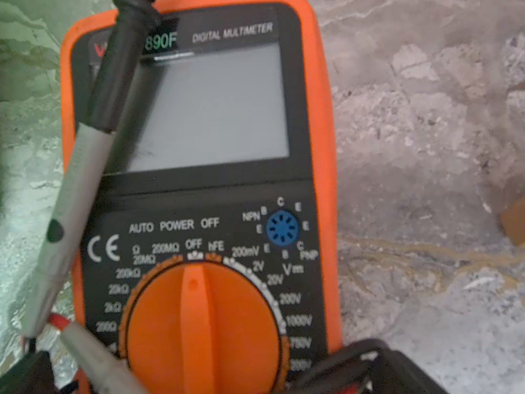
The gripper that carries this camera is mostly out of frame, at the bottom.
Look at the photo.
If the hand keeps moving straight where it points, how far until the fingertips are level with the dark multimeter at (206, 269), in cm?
0.8 cm
